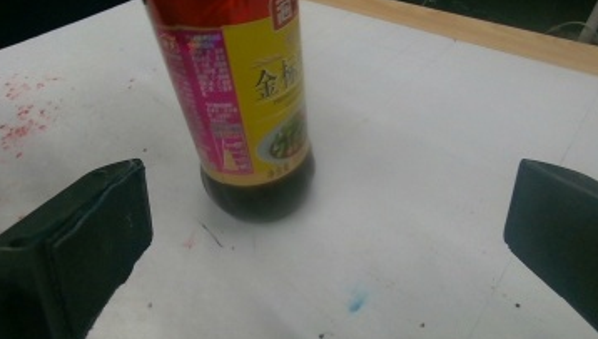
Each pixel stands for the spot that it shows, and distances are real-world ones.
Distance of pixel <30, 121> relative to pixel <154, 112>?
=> 10.3 centimetres.
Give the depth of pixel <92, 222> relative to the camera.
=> 6.5 centimetres.
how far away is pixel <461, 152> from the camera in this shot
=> 23.8 centimetres.
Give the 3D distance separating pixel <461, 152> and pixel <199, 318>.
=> 18.6 centimetres.
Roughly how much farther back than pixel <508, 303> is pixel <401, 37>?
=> 18.3 centimetres.
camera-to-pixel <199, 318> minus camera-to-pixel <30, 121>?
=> -12.0 centimetres.
